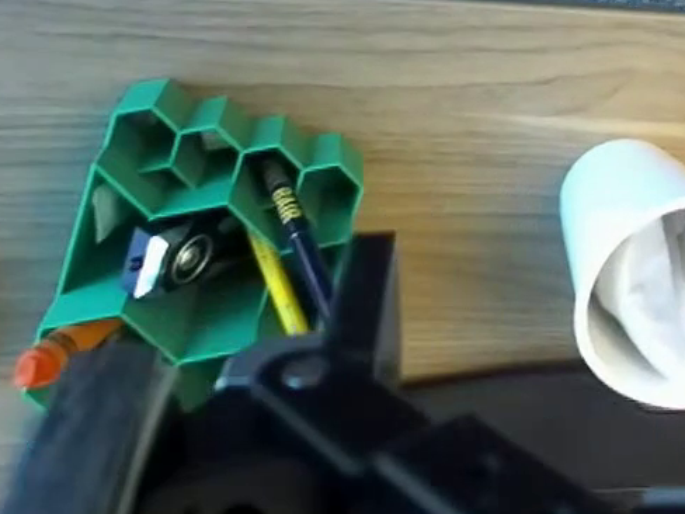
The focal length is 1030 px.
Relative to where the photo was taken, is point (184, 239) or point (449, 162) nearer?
point (184, 239)

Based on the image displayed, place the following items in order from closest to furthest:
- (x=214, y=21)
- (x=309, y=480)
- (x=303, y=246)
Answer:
(x=309, y=480) → (x=303, y=246) → (x=214, y=21)

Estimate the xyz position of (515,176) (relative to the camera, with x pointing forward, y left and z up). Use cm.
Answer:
(46.4, -7.9, 3.7)

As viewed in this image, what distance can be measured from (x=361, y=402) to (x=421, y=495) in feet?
0.073

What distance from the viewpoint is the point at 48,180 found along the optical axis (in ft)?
1.537

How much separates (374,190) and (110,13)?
134 mm

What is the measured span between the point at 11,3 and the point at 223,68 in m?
0.087

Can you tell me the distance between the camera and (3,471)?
1.735ft

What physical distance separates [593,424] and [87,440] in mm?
415

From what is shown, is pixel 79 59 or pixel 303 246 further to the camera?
pixel 79 59

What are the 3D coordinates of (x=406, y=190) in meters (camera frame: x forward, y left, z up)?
(0.467, -0.029, 0.030)

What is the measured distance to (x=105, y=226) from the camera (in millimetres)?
429

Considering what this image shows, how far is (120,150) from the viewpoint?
0.421m

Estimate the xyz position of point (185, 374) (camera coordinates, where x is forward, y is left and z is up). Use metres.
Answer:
(0.423, 0.060, -0.045)

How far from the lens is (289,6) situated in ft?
1.428

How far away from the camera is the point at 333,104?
451mm

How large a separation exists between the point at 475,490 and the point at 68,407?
0.045m

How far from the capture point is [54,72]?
17.67 inches

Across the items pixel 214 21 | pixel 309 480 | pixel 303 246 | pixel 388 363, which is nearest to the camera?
pixel 309 480

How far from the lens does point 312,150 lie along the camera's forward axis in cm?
43.8

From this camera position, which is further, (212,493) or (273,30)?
(273,30)

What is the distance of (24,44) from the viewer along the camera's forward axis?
1.458 feet

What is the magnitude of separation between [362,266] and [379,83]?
31.5cm
